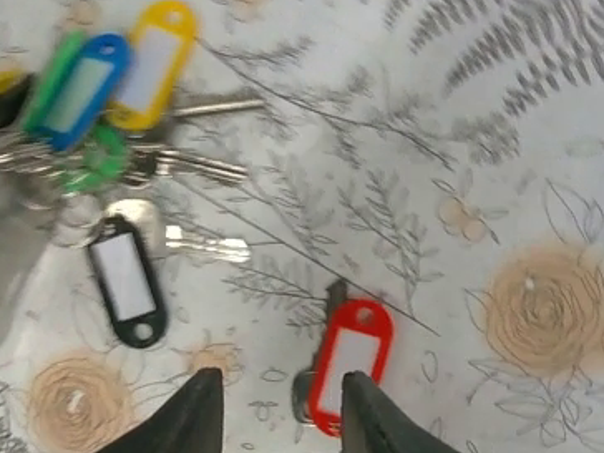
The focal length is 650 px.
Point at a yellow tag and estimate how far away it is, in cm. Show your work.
Location: (166, 30)
Endpoints: (123, 130), (179, 0)
Size in the image = sqrt((179 - 123)^2 + (130 - 0)^2) = 142 px
Physical size: about 5.0 cm
Depth = focal length * physical size / size in the image = 650 * 5.0 / 142 = 22.9 cm
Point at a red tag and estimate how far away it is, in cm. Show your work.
Location: (357, 339)
Endpoints: (320, 359), (383, 376)
Size in the image = sqrt((383 - 320)^2 + (376 - 359)^2) = 65 px
Physical size: about 2.2 cm
Depth = focal length * physical size / size in the image = 650 * 2.2 / 65 = 22.0 cm
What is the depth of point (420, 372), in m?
0.23
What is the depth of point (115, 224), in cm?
23.2
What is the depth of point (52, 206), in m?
0.23
